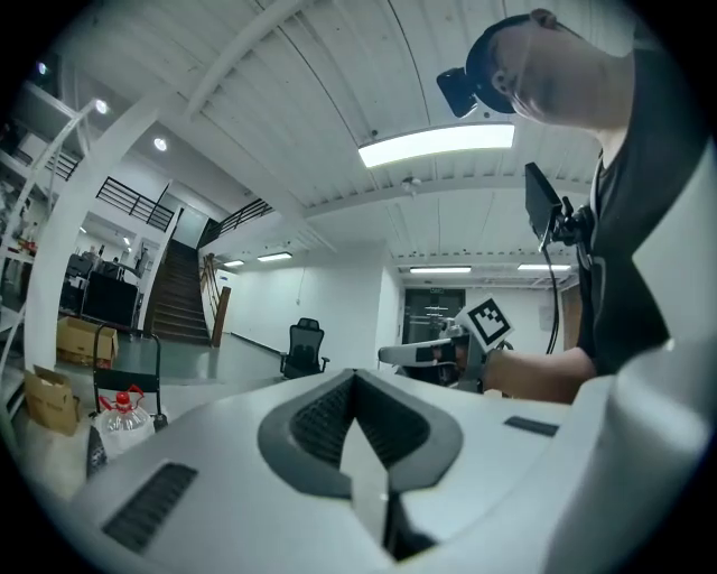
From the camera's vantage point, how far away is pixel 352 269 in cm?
335.8

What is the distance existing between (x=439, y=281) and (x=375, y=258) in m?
2.330

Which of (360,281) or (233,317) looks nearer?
(360,281)

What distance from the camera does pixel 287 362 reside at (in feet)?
7.030

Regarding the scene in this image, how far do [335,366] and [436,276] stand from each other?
133.14 inches

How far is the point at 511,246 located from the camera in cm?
253.6

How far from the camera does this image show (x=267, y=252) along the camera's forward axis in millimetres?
4382

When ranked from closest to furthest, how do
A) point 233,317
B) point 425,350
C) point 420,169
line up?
point 425,350 → point 420,169 → point 233,317

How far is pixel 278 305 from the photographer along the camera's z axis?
13.159 ft

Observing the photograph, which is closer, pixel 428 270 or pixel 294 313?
pixel 428 270

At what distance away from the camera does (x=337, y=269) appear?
11.533 feet

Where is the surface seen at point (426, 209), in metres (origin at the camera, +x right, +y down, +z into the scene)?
(1.001, -1.100, 2.182)

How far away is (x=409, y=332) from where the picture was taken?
197.66 inches

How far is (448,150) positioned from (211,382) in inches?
121.89

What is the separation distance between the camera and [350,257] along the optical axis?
3.468 metres

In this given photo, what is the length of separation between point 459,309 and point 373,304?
324.0 cm

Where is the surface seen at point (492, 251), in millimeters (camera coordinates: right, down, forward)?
(2767, -705, 2854)
